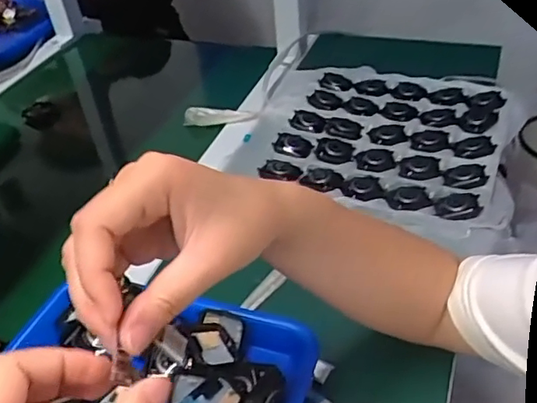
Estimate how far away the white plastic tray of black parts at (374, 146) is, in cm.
64.3
